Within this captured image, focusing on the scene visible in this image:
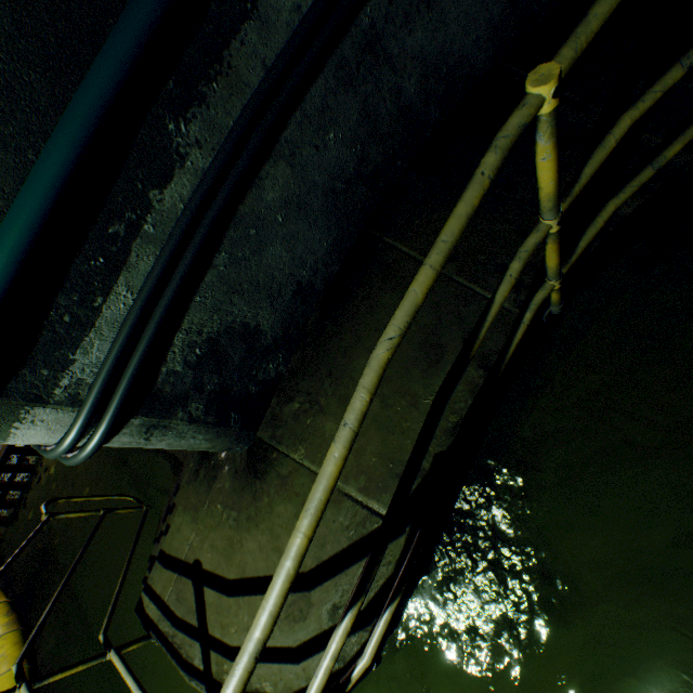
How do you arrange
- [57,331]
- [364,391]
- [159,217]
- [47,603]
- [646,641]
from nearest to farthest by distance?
[364,391] → [57,331] → [159,217] → [646,641] → [47,603]

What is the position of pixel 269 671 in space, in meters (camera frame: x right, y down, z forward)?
(-0.44, 1.85, 1.97)

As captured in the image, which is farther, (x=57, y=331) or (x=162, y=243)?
(x=162, y=243)

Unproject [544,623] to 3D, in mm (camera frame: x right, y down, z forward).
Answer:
(1242, 1739, 2178)

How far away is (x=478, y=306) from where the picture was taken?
1.98 m

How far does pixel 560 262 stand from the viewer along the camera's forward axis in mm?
1430

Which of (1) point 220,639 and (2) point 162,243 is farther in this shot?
(1) point 220,639

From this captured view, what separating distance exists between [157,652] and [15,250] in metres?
4.43

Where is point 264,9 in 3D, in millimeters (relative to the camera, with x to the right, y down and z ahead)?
(-363, -1499, 1540)

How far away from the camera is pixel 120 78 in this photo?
122 cm

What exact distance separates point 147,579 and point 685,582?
11.6ft

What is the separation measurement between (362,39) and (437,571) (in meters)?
3.35

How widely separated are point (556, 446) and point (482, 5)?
2876 millimetres

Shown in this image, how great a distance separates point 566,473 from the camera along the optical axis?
7.69 feet

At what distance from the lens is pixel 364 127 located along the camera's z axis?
7.16ft

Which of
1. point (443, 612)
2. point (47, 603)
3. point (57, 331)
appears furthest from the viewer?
point (47, 603)

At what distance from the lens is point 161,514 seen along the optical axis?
3.95m

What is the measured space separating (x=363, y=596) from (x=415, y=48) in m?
2.80

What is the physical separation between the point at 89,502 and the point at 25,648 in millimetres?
3615

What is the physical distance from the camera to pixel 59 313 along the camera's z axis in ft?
4.69

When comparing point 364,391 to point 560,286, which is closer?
point 364,391

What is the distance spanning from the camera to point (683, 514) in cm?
201

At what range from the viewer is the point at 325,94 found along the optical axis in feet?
6.30
